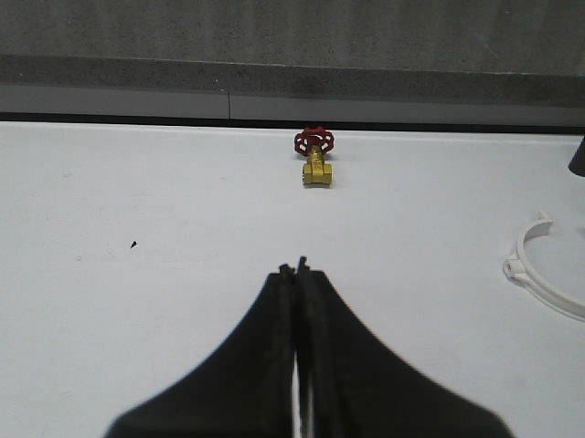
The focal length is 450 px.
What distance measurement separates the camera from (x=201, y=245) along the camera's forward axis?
464 mm

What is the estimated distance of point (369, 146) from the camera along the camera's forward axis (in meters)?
0.62

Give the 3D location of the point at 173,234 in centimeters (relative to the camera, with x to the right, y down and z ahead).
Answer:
(-12.7, 3.8, 47.4)

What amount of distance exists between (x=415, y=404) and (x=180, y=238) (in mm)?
429

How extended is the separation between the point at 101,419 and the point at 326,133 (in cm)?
38.5

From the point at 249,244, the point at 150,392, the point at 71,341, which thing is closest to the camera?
the point at 150,392

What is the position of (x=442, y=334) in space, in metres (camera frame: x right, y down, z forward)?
(0.131, 0.119, 0.396)

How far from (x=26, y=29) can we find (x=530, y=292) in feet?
2.32

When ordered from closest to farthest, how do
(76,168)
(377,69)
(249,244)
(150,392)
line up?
(150,392) < (249,244) < (76,168) < (377,69)

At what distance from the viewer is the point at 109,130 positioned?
619mm

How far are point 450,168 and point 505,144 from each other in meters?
0.11

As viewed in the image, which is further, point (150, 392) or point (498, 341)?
point (498, 341)

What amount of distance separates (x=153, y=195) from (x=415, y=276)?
0.30 meters

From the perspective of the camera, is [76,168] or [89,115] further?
[89,115]

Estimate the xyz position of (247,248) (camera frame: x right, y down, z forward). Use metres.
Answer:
(-0.048, 0.052, 0.464)

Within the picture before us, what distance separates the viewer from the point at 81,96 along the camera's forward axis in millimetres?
609

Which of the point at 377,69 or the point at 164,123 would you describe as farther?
the point at 164,123

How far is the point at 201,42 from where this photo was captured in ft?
2.04

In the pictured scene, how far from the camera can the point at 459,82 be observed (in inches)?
23.74

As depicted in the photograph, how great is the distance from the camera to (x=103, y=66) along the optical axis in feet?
1.90

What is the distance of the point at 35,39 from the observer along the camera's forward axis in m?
0.60

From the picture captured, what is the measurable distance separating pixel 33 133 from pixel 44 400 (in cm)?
39.2

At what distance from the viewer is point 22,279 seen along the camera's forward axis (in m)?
0.42
